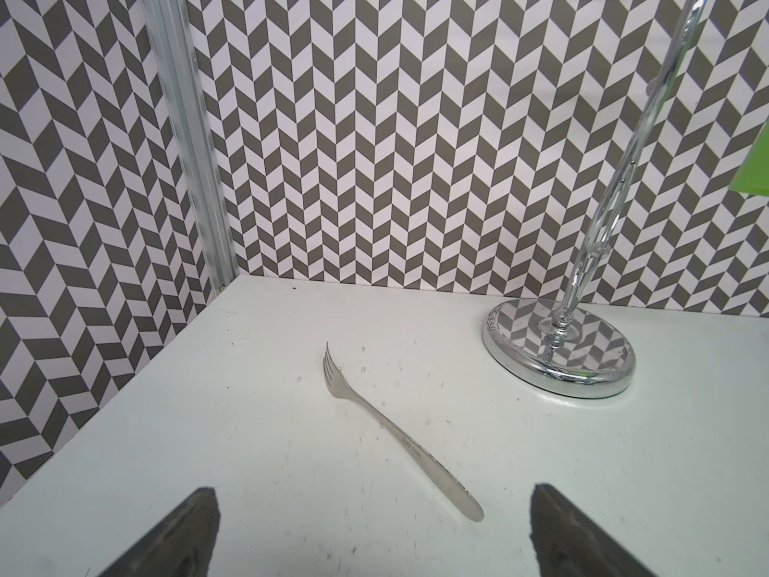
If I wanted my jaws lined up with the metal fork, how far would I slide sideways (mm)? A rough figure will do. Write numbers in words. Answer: Fifteen millimetres to the left
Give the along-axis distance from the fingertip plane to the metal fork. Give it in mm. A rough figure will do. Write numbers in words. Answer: One hundred seventy-five millimetres
